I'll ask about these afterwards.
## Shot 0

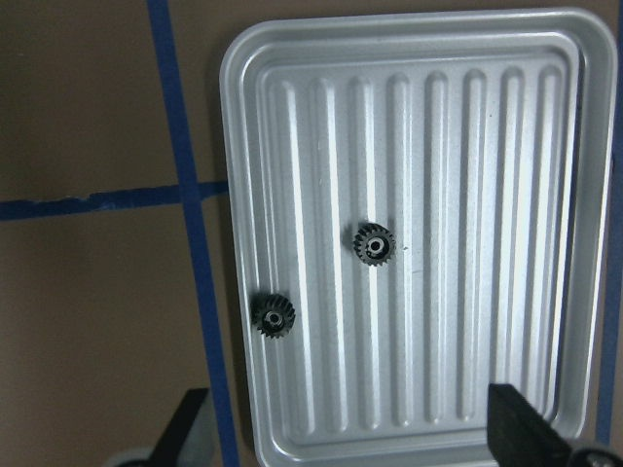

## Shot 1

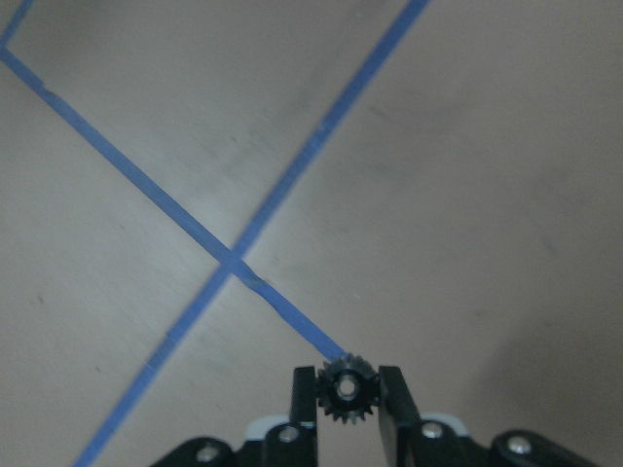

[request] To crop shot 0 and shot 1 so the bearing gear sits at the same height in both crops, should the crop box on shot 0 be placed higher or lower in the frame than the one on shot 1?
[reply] higher
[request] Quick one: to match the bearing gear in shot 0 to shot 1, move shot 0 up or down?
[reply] down
